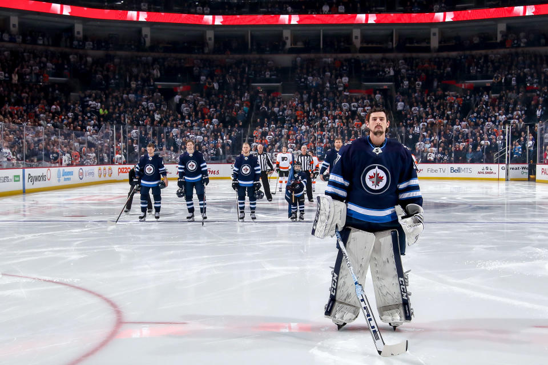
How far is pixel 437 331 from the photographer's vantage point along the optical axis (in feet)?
11.0

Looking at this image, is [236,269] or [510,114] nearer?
[236,269]

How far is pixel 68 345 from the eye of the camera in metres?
3.07

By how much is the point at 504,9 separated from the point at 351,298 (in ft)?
102

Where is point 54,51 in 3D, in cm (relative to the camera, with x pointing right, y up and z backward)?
(-1282, 768, -2903)

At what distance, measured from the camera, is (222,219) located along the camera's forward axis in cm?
940

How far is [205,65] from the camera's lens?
3169 cm

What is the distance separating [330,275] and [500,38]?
102 feet

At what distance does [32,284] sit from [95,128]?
21457mm

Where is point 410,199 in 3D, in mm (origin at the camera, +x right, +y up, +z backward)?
(916, -113, -3330)

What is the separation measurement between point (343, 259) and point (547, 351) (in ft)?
4.32

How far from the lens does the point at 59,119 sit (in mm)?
24469

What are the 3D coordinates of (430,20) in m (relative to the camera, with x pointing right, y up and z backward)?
(9.61, 9.93, -30.50)

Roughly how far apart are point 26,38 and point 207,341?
2961 cm

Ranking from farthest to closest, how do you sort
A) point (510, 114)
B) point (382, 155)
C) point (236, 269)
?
point (510, 114)
point (236, 269)
point (382, 155)

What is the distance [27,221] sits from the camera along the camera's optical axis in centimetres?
895

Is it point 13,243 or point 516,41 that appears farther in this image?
point 516,41

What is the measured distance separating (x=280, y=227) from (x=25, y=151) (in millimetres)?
10068

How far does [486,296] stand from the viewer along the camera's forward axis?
416 cm

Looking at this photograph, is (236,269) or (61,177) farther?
(61,177)

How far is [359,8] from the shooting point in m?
32.3

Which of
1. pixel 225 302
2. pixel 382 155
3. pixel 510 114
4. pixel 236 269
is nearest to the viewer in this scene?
pixel 382 155

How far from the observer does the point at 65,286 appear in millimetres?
4484
